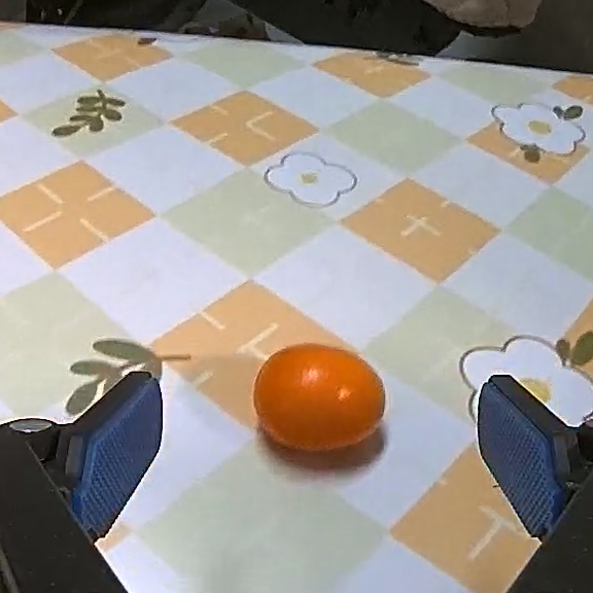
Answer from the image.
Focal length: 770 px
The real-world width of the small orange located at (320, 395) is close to 0.041 meters.
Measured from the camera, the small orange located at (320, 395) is 0.232 meters away.
